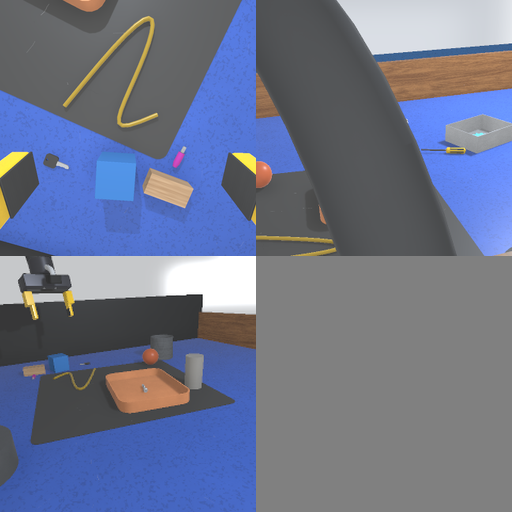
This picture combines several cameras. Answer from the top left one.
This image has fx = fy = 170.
**Question:** what is distance of the key located at (53, 161) to the camera
[cm]
**Answer:** Roughly 27.5 cm from the viewpoint.

**Question:** what is distance of the block located at (167, 187) to the camera
[cm]
**Answer:** Roughly 25.7 cm from the viewpoint.

**Question:** what is distance of the plug located at (179, 157) to the camera
[cm]
**Answer:** Roughly 26.8 cm from the viewpoint.

**Question:** what is distance of the cube located at (115, 176) to the camera
[cm]
**Answer:** Roughly 22.7 cm from the viewpoint.

**Question:** Gripper needs to face the block located at (167, 187). What's the shift across and up/down, in cm?
**Answer:** Translate 5.7 cm to the right and 12.2 cm down.

**Question:** what's the in-plane offset to the cube located at (115, 176) from the tool tip's line
[cm]
**Answer:** You'd go 1.8 cm to the left and 8.7 cm down.

**Question:** How should I move, left or right, to get my gripper in line with the key located at (53, 161)?
**Answer:** For the key located at (53, 161), it's left.

